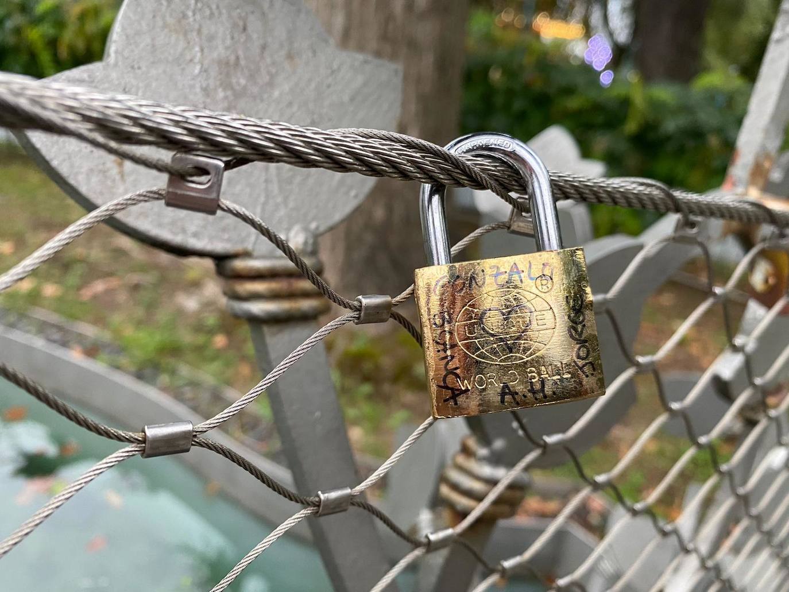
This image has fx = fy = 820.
1. Between the metal shackle at pixel (529, 176) and the wire rope clip at pixel (196, 186), which is further from where the shot was taken?
[A] the wire rope clip [B] the metal shackle
B
2. Tell me: the surface at (518, 294) or the surface at (323, 97), which is nearer the camera?
[A] the surface at (323, 97) [B] the surface at (518, 294)
B
3. am i right that the surface at (277, 310) is further from camera than the brass padlock
[A] Yes [B] No
A
4. Could you estimate how far the surface at (431, 278) is from the camera?
[A] 404 mm [B] 193 mm [C] 92 mm [D] 44 mm
B
